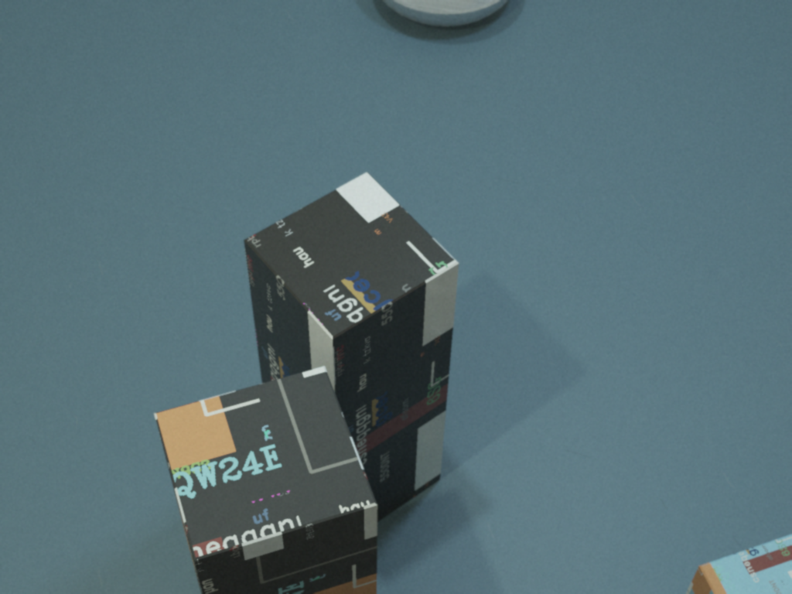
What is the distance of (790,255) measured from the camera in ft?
2.702

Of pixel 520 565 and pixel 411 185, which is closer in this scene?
pixel 520 565

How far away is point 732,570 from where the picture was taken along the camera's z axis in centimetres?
58.8

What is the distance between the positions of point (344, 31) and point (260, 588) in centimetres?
53.7

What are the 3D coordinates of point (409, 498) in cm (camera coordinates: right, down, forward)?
(0.8, 11.3, 71.0)

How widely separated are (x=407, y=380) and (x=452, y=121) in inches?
12.93

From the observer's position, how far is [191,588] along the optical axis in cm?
67.9

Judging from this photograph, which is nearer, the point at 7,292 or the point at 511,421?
the point at 511,421

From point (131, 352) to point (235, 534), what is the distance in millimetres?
312

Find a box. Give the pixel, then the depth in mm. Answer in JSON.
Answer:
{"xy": [363, 326], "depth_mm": 546}

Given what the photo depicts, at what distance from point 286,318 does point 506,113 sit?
0.375 meters

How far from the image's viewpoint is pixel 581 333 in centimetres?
78.4

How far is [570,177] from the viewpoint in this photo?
86.2cm

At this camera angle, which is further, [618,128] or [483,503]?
[618,128]

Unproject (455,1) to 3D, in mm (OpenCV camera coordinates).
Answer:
(45, -223, 962)

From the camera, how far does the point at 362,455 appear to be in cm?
63.3

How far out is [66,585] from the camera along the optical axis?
2.229 ft

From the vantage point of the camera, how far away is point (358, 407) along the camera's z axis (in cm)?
59.5
